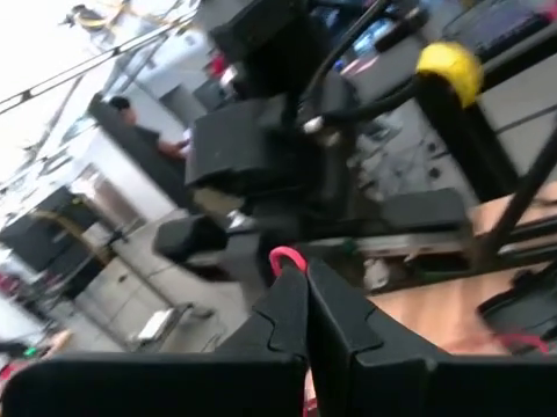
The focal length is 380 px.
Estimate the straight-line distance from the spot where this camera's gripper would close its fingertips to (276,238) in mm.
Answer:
92

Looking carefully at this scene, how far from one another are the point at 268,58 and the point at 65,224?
2888mm

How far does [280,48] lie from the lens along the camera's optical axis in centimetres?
19.4

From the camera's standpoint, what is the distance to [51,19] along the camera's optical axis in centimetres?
383.2

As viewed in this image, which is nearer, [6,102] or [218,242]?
[218,242]

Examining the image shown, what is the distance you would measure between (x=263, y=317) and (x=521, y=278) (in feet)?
1.89

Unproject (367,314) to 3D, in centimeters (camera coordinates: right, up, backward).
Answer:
(1.7, -2.0, -7.0)

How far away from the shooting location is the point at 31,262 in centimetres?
254.7

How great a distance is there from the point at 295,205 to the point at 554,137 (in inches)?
16.32

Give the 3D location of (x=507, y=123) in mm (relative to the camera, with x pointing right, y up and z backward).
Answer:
(1464, 545, -2407)

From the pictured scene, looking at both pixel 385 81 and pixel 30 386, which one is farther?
pixel 385 81

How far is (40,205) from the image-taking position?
2601 mm

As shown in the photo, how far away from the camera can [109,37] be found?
4221 mm

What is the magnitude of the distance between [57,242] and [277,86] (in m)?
2.92

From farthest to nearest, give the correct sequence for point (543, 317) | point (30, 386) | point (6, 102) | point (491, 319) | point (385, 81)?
point (6, 102) → point (385, 81) → point (491, 319) → point (543, 317) → point (30, 386)

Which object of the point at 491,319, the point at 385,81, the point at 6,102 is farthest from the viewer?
the point at 6,102

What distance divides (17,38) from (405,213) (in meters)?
4.62

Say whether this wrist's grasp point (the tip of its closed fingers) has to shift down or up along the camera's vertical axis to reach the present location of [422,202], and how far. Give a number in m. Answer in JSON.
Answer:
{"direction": "up", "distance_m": 0.023}

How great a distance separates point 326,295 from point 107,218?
3138 mm

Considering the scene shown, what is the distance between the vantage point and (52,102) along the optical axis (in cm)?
382.5

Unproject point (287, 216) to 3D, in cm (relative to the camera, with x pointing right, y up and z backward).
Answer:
(0.4, -0.4, -19.7)

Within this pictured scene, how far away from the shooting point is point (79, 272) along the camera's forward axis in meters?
2.75

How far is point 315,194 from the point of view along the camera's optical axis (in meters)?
0.19

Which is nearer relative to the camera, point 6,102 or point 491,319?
point 491,319

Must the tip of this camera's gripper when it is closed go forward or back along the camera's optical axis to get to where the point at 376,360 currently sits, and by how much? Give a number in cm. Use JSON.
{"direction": "back", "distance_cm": 5.4}

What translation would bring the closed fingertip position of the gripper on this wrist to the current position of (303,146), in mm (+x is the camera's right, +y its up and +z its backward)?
(3, 49, -64)

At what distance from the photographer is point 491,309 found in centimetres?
53.1
